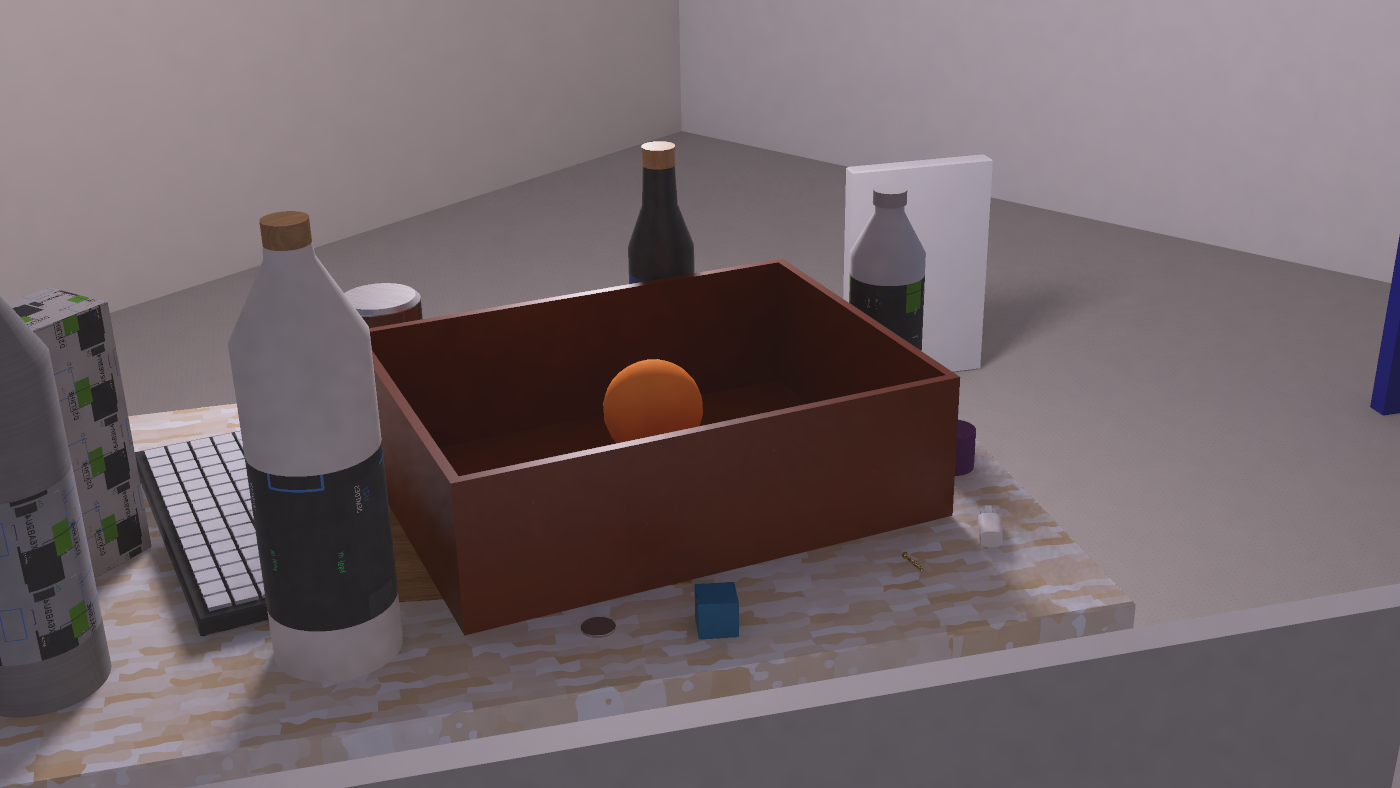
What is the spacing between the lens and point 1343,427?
11.340 ft

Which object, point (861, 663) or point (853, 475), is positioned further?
point (853, 475)

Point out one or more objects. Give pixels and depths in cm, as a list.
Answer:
- plug (990, 527): 122.9 cm
- coin (598, 627): 113.3 cm

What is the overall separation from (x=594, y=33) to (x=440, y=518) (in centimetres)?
434.0

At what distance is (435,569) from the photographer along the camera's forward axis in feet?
3.868

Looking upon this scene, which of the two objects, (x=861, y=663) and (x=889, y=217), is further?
(x=889, y=217)

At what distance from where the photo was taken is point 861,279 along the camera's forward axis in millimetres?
1428

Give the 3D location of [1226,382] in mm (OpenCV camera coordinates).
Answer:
(1203, -26, 3680)

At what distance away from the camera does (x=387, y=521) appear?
1.076 m

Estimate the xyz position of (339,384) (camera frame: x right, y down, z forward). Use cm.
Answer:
(-22.5, -0.6, 100.3)

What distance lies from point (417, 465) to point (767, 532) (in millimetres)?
263

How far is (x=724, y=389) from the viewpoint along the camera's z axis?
149.3 centimetres

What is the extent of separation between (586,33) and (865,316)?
409.4 centimetres

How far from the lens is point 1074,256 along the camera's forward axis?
4.469 meters

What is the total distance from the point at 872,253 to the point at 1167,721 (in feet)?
2.135

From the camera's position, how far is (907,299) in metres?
1.427

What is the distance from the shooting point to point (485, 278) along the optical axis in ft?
14.384
